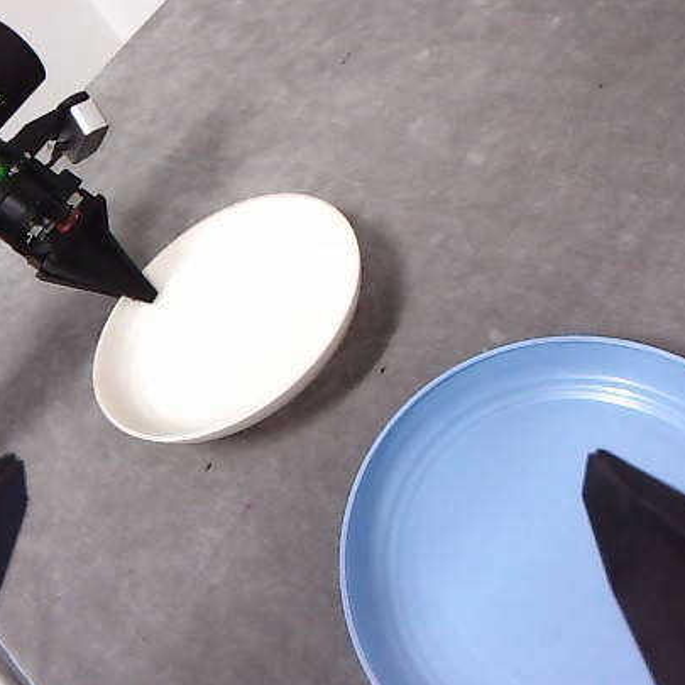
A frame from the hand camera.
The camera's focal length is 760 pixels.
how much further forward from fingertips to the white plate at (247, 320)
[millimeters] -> 355mm from the fingertips.
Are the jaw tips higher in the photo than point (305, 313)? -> No.
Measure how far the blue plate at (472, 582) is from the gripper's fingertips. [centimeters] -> Something like 26.1cm.
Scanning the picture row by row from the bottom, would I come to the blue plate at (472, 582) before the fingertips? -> Yes.
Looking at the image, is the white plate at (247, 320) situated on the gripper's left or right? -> The answer is left.
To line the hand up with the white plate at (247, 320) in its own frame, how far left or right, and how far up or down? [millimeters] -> It's 37mm to the left and 125mm down in the gripper's frame.
